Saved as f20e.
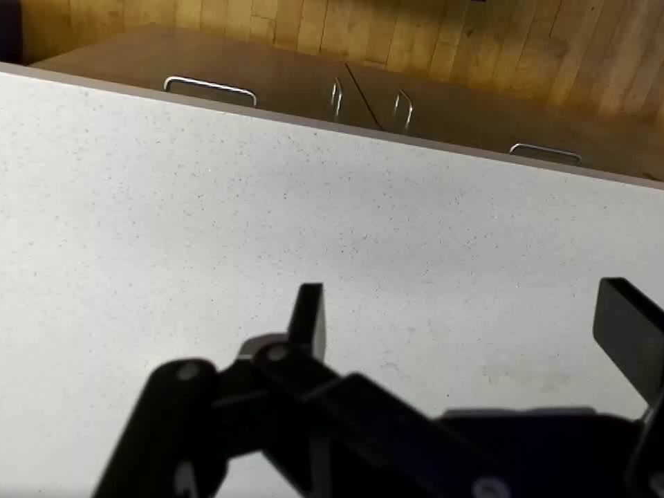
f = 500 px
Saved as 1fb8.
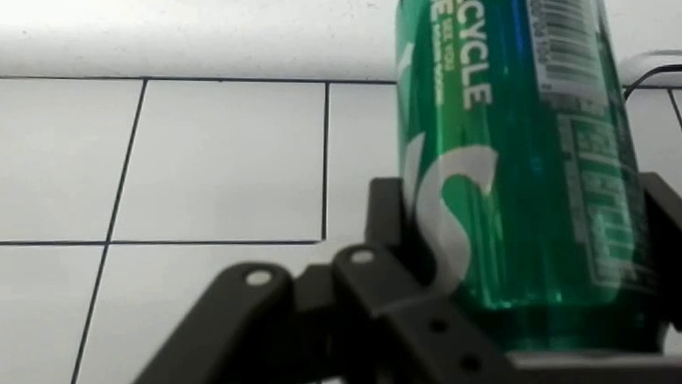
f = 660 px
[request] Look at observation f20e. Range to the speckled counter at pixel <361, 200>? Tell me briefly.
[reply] Looks like 54.6 centimeters.
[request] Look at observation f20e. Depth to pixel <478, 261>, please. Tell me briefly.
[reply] Around 59.2 centimeters.
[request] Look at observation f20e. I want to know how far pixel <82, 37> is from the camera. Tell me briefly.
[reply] Close to 147.0 centimeters.
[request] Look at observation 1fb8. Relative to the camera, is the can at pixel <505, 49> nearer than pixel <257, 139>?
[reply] Yes.
